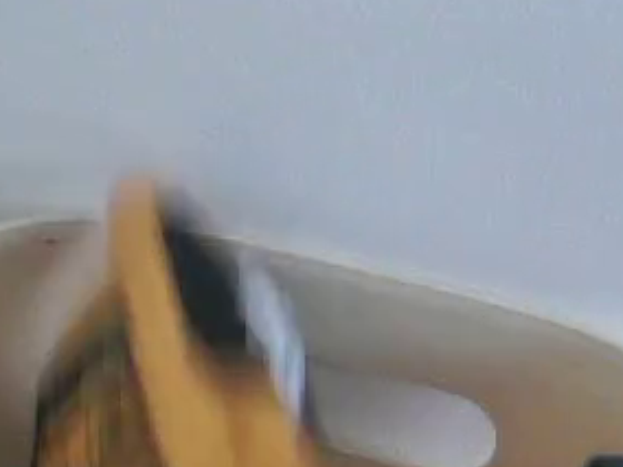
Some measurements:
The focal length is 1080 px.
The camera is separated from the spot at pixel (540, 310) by 201 millimetres.
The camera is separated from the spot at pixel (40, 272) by 205 millimetres.
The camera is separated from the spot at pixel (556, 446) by 215 millimetres.
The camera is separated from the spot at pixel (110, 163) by 202 millimetres.
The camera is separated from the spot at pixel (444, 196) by 190 millimetres.
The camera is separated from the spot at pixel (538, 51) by 169 millimetres.
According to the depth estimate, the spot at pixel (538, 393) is 209 millimetres from the camera.
